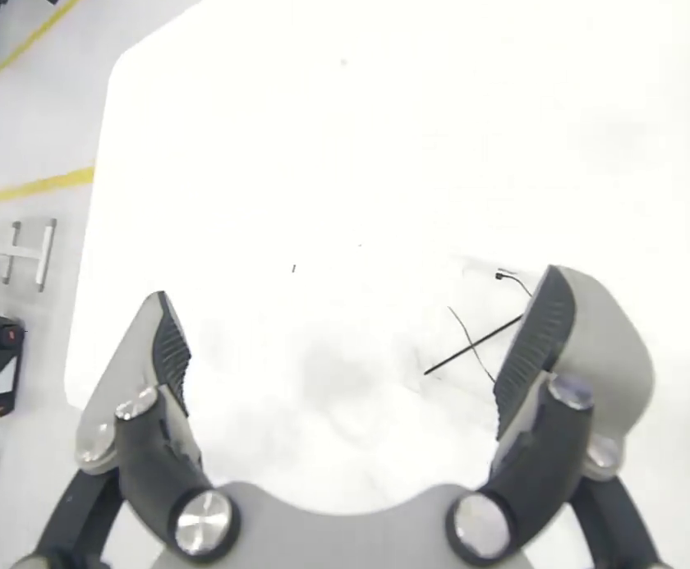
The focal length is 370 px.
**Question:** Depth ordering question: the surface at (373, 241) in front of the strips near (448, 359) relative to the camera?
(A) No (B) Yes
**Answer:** A

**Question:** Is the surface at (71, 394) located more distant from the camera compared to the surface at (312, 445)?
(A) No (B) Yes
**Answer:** B

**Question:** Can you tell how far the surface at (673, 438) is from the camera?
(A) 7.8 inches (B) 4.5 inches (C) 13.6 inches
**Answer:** A

